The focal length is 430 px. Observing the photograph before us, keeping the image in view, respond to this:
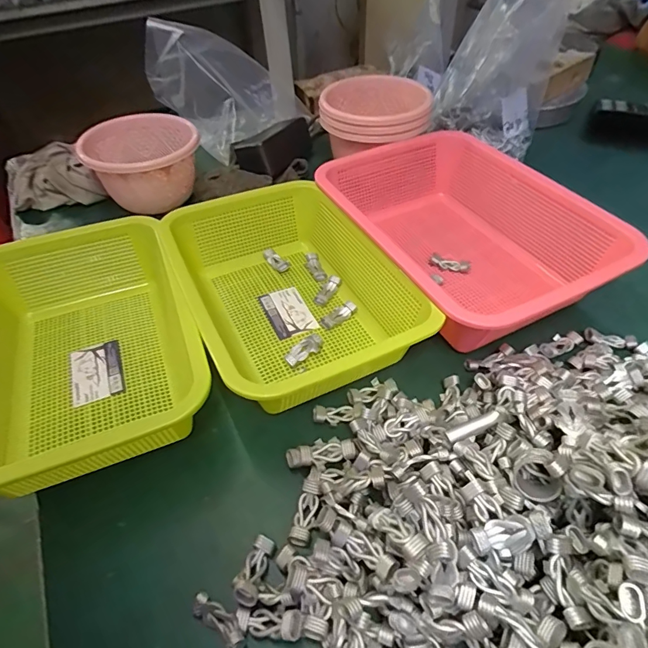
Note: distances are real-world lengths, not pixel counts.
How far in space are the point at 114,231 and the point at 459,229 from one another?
40.6 cm

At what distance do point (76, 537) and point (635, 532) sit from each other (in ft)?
1.142

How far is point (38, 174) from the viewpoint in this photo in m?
0.570

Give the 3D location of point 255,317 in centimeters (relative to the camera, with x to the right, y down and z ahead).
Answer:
(-7.1, -0.7, 45.2)

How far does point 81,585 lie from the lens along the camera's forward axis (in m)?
0.285

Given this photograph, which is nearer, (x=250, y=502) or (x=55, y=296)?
(x=250, y=502)

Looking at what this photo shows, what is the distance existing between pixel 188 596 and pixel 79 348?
26.0 centimetres

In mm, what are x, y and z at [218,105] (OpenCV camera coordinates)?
(-161, -333, 660)

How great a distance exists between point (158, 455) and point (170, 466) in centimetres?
1.3

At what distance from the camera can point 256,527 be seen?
0.317 m

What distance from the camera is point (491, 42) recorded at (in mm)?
562

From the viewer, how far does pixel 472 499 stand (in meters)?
0.262

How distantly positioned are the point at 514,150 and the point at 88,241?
1.867 ft

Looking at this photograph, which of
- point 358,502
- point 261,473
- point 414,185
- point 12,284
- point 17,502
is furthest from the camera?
point 17,502

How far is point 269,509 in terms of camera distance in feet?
1.064

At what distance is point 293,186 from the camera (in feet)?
1.636

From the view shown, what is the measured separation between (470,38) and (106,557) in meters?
0.731

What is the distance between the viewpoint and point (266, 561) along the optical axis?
0.297m

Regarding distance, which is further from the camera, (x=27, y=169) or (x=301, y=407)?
(x=27, y=169)

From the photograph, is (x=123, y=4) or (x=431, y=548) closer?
(x=431, y=548)

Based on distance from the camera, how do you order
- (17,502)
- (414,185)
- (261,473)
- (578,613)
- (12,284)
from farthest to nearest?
(17,502) > (414,185) > (12,284) > (261,473) > (578,613)

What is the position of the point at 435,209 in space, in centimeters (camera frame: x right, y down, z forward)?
(14.9, -15.3, 57.8)

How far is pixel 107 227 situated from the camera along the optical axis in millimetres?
444
